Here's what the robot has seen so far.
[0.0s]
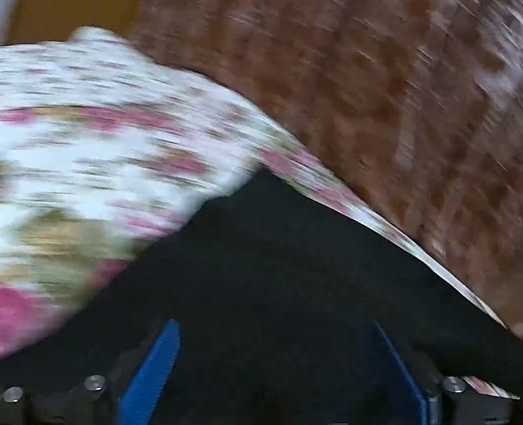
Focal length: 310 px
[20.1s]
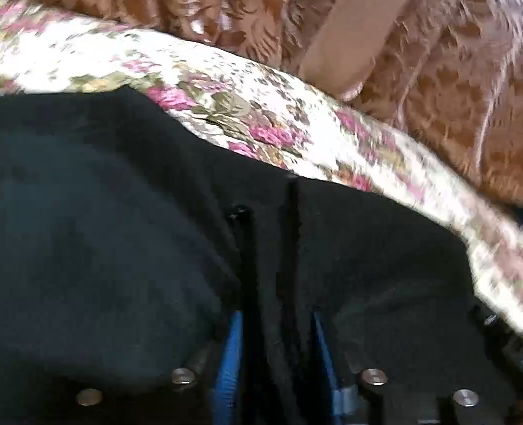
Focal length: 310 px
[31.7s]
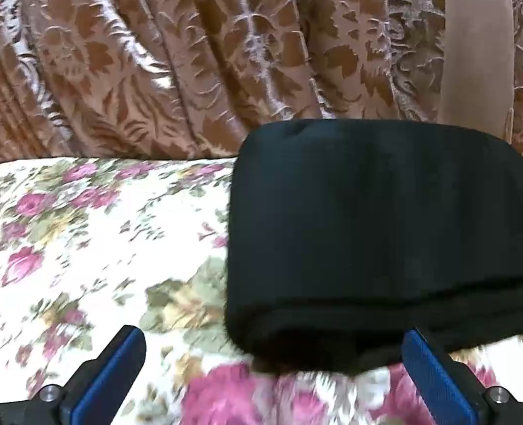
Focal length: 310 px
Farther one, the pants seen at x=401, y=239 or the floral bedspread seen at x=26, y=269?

floral bedspread

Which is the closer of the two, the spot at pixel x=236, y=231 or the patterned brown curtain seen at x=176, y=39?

spot at pixel x=236, y=231

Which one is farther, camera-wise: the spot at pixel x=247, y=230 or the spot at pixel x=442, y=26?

spot at pixel x=442, y=26

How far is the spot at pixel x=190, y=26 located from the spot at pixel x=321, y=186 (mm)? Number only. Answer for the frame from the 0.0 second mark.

427

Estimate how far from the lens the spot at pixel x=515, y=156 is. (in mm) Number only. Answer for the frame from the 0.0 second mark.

410

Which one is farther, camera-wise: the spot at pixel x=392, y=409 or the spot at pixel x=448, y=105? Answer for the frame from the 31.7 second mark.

spot at pixel x=448, y=105

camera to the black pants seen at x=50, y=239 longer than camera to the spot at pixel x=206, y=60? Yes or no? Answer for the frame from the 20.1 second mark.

No

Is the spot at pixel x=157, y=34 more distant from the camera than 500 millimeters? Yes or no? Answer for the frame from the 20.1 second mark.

No

